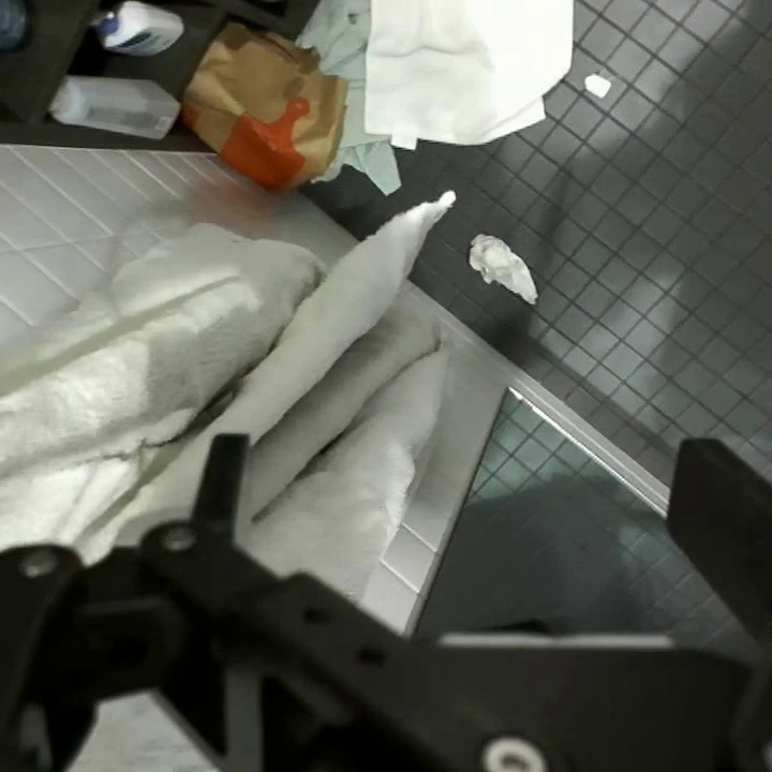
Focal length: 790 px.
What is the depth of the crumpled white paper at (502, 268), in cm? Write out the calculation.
Real size ≈ 16.2 cm
Edge pixels: (473, 239), (536, 302)
Apparent size = sqrt((536 - 473)^2 + (302 - 239)^2) = 89 px
Depth = focal length * real size / apparent size = 790 * 16.2 / 89 = 143.8 cm
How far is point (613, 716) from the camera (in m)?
0.085
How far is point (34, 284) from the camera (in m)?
0.665
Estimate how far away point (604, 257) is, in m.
1.376
